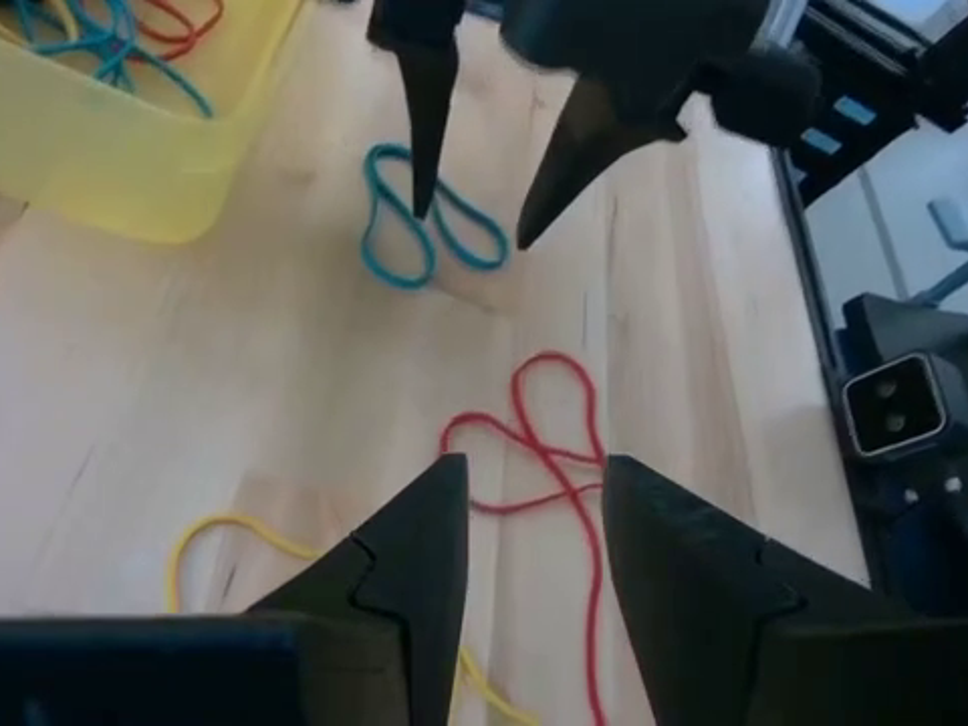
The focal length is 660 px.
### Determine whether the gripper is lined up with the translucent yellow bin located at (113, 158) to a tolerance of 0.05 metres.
No.

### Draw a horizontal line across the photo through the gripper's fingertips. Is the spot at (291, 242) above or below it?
Above.

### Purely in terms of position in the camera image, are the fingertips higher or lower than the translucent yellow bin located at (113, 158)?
Lower.

